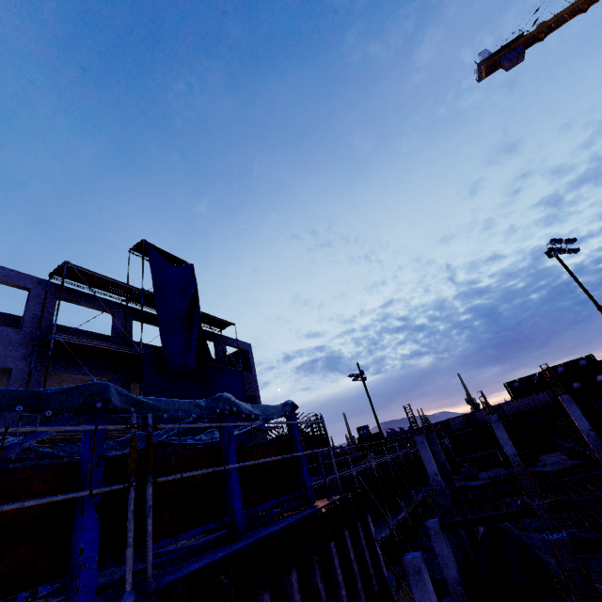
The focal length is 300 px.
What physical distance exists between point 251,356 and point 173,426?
24.3m

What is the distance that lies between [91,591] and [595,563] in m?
28.0

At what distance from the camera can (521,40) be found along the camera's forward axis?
44.7 m

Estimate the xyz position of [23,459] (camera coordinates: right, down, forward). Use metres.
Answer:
(-3.73, 2.14, 4.05)

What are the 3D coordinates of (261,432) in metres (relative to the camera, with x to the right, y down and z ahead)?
(-3.11, 10.22, 23.45)

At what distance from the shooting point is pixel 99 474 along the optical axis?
110 inches

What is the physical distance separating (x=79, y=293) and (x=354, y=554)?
1789 centimetres

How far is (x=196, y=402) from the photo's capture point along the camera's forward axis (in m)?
4.16

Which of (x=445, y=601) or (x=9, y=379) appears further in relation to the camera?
(x=445, y=601)

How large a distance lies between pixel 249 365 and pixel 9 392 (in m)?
24.6

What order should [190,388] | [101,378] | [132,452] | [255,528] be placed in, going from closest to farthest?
[132,452]
[255,528]
[101,378]
[190,388]

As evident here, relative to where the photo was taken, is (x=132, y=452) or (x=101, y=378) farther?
(x=101, y=378)

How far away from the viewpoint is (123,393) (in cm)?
329

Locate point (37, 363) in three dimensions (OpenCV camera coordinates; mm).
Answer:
(-11649, 2762, 13289)

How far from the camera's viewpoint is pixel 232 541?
3764 mm

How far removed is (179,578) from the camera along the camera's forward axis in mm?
2668

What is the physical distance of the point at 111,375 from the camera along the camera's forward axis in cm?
1580

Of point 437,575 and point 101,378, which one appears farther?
point 437,575

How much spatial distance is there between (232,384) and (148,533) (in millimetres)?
18772

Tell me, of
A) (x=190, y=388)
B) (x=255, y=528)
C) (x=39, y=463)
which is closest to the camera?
(x=255, y=528)

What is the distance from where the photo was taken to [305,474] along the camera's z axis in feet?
17.9

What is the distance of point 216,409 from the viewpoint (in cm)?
429

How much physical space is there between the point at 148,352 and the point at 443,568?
1848 centimetres
